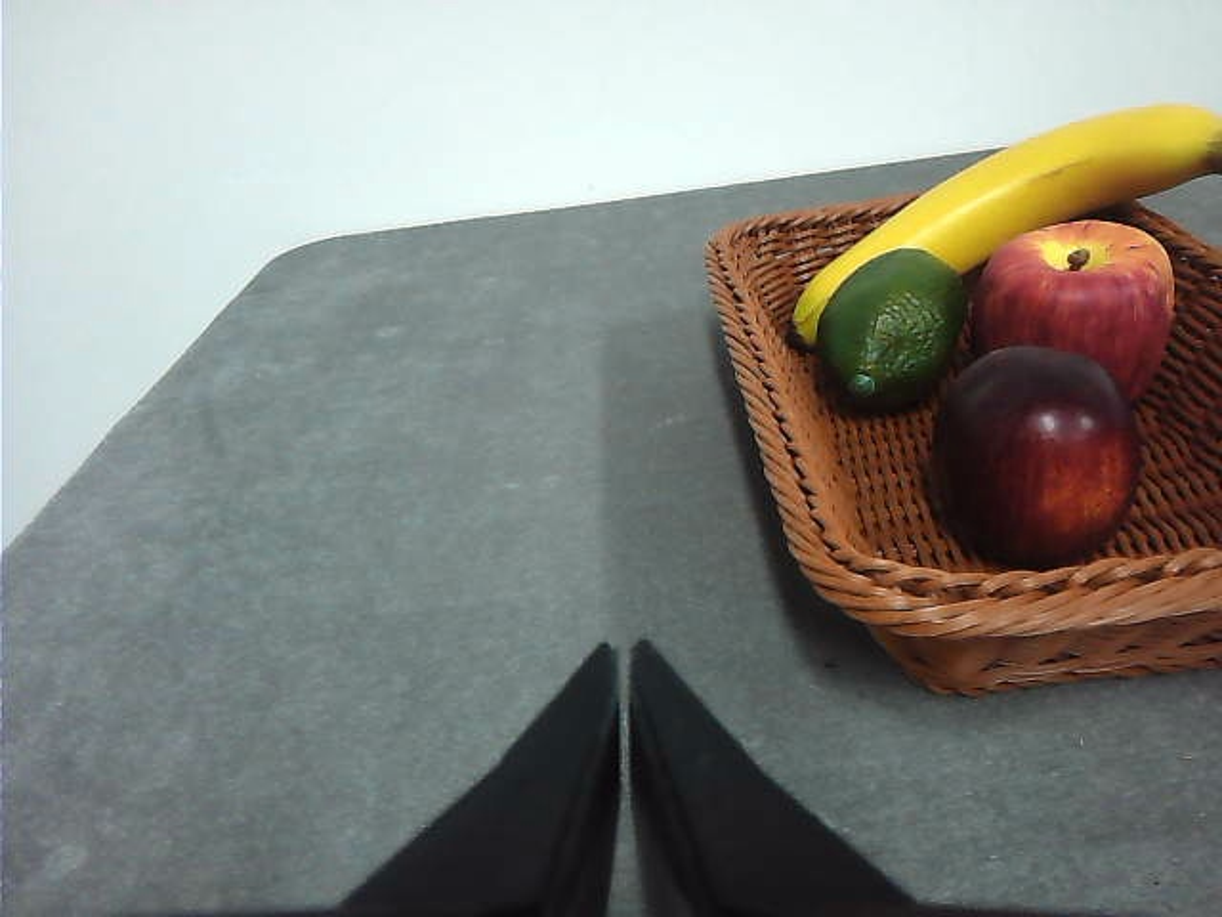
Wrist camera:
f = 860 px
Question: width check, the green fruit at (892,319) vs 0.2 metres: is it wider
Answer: No.

